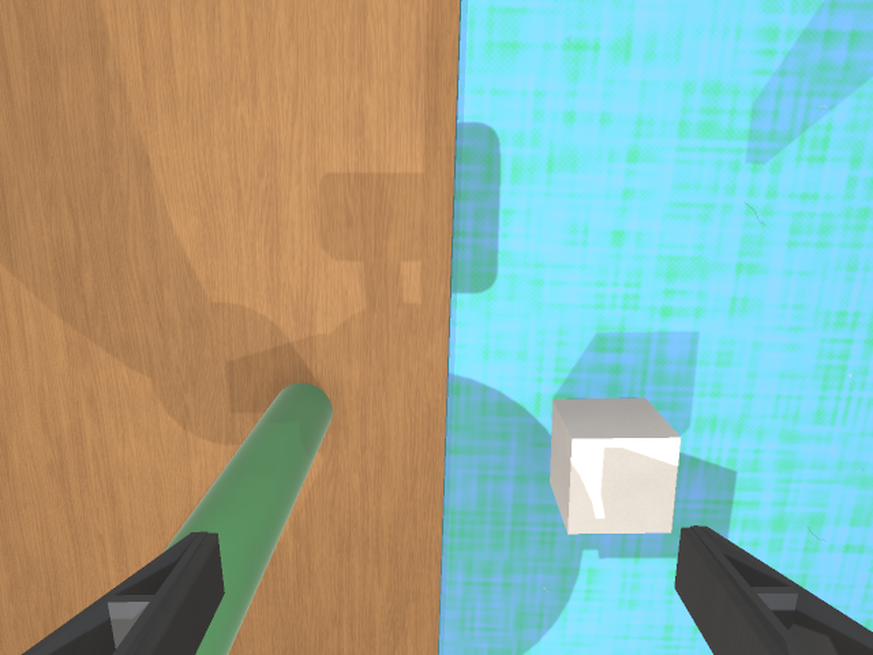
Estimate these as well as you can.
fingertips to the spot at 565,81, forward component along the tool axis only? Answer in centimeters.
9.7
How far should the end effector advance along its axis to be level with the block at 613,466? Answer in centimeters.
6.3
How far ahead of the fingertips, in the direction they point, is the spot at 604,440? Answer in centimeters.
6.3
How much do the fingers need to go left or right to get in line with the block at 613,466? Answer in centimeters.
5.3 to the right
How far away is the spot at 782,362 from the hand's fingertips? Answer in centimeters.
15.5
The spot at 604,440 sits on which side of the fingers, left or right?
right
